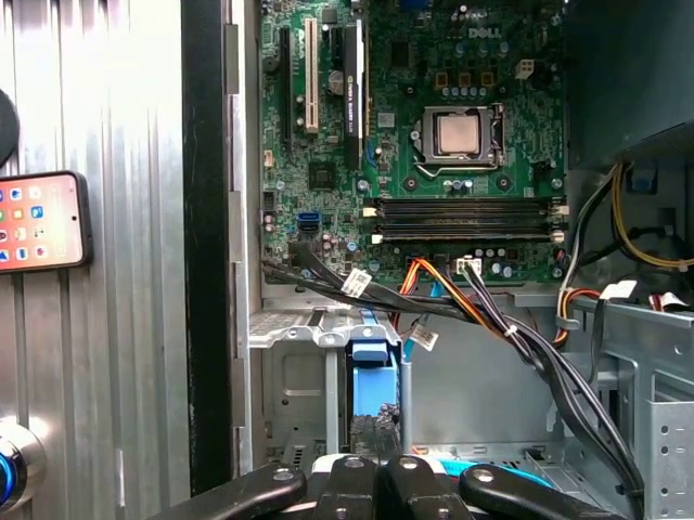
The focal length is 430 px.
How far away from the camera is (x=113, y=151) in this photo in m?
0.360

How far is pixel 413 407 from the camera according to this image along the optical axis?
369 millimetres

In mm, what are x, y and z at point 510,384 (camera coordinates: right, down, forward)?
(141, 103, 368)

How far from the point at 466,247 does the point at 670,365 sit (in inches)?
6.03

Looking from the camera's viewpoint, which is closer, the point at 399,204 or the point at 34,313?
the point at 399,204

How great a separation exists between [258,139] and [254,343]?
20.0 centimetres

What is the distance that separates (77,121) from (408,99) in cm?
27.8

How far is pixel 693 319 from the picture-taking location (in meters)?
0.215

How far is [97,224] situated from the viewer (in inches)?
14.17

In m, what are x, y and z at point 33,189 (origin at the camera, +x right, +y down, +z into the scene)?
(-0.258, -0.062, 0.349)

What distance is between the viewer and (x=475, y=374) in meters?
0.368

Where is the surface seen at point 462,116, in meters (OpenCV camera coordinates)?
(0.092, -0.118, 0.340)

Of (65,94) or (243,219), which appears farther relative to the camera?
(65,94)

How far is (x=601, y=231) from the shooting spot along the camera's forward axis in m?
0.354

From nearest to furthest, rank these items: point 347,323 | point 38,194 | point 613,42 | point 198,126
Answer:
point 198,126, point 347,323, point 613,42, point 38,194

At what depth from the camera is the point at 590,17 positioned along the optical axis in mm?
318

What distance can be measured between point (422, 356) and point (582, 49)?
27.6 centimetres

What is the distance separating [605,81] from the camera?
11.93 inches

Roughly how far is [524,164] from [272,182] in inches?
8.02

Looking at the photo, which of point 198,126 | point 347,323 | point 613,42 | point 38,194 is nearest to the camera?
point 198,126

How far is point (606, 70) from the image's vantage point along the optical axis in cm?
30.1

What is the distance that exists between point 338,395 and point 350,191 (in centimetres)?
18.2
